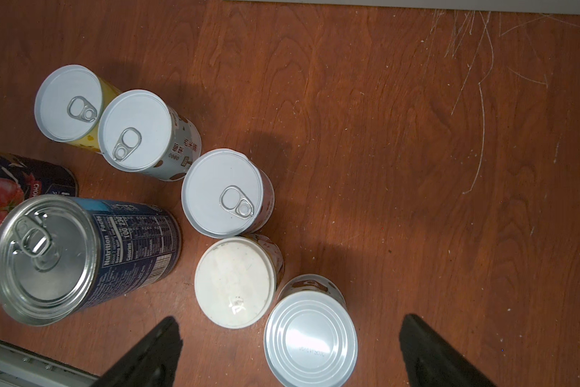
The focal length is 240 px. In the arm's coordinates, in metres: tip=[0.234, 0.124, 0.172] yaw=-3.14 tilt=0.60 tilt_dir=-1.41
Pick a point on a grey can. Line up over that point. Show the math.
Grey can: at (311, 344)
Where the gripper would land: (302, 261)
Gap right in the image ≈ 0.010 m
Gap up in the image ≈ -0.051 m
Image right, in the arm's axes = (cos(yaw), sin(yaw)) = (cos(-3.14), sin(-3.14)) = (-1.000, -0.002)
Image up, in the arm's axes = (-sin(yaw), cos(yaw)) = (0.002, -1.000)
Move = gap right * image right + gap up * image up = 0.010 * (-1.000, -0.002) + (-0.051) * (0.002, -1.000) = (-0.010, 0.051) m
New position = tip + move = (0.234, 0.124) + (-0.010, 0.051) = (0.224, 0.175) m
Distance to move = sqrt((-0.010)^2 + 0.051^2) = 0.052 m
Lined up already (within 0.02 m)? 0.052 >= 0.02, so no
